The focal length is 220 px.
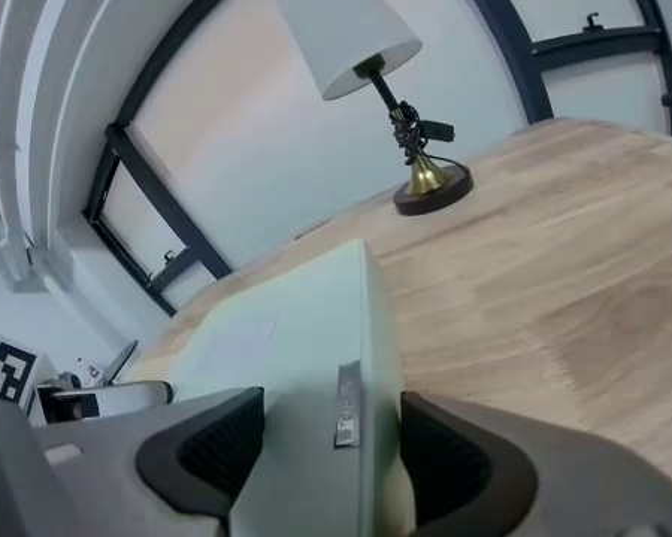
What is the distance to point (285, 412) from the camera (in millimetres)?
90

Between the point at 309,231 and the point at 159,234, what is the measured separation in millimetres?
1273

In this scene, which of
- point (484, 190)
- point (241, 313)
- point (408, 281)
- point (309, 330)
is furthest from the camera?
point (484, 190)

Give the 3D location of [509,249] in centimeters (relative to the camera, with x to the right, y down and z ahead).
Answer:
(14.9, -1.8, 16.6)

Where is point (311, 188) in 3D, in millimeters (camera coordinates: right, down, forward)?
(-101, -332, 913)

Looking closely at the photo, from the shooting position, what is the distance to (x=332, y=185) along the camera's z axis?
0.89 meters

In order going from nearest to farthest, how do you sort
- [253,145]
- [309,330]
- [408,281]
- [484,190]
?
[309,330], [408,281], [484,190], [253,145]

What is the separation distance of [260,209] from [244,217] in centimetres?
10.6

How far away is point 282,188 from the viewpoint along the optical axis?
3.070 ft

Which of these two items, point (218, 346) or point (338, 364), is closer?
point (338, 364)

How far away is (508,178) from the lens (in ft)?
0.84

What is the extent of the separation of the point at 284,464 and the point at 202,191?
123.7 centimetres

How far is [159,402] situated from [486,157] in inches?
22.51

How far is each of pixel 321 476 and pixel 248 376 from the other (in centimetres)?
7.1

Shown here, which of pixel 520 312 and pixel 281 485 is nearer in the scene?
pixel 281 485

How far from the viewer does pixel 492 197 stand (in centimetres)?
24.4

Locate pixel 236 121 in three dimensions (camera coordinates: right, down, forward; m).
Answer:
(-0.403, -0.609, 0.803)

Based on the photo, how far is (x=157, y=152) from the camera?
0.93 metres

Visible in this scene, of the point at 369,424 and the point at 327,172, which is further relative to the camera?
the point at 327,172

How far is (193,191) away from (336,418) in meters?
1.28

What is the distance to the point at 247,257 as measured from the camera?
1.19 meters

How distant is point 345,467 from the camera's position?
6.0 cm

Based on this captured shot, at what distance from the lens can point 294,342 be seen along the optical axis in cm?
11.8
